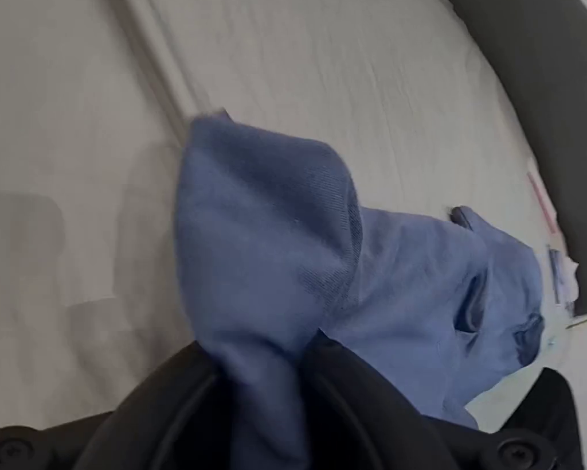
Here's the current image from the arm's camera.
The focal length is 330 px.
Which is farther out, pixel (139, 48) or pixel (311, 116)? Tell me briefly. Pixel (311, 116).
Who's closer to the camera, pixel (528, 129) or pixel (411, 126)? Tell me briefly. Pixel (411, 126) is closer to the camera.
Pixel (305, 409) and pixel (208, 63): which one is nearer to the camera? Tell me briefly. The closer one is pixel (305, 409).
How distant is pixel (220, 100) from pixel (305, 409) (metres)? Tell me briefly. Roughly 0.175 meters.
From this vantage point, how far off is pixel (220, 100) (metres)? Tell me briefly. Close to 0.187 meters.
